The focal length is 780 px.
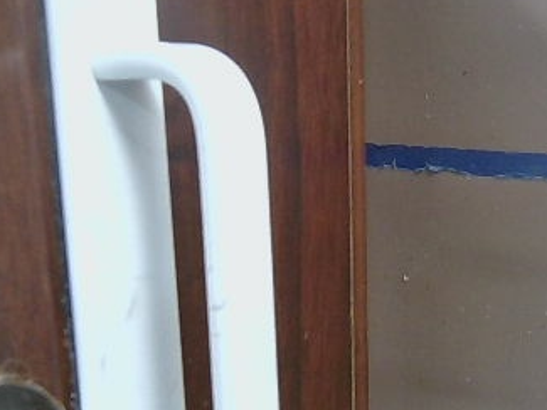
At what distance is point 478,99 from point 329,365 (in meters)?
0.115

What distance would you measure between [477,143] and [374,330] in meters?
0.089

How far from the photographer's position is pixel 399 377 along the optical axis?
314 mm

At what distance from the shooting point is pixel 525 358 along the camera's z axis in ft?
0.929

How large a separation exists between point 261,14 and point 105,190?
96mm

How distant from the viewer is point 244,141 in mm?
167

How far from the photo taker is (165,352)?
18.6 centimetres

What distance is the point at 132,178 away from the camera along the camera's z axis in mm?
179

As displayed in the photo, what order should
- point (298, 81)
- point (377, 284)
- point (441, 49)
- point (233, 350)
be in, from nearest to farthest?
point (233, 350)
point (298, 81)
point (441, 49)
point (377, 284)

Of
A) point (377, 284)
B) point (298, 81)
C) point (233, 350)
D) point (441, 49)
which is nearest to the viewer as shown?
point (233, 350)

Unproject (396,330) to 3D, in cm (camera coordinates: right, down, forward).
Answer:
(5.0, 5.1, 31.3)

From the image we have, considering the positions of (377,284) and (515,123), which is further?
(377,284)

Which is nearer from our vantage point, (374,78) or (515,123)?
(515,123)

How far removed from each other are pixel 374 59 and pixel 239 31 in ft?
0.275

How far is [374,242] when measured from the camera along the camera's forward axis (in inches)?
12.36

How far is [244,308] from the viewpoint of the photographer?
168 mm

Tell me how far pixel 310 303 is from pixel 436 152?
7.5cm

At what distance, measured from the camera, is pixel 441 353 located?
302 mm

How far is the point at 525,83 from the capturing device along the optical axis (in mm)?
272

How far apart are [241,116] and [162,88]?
3.0 centimetres

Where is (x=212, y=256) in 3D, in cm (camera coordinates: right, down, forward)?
(-1.3, 1.1, 16.6)

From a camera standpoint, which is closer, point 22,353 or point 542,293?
point 22,353

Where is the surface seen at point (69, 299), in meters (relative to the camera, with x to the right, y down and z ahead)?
(-0.045, 0.021, 0.177)
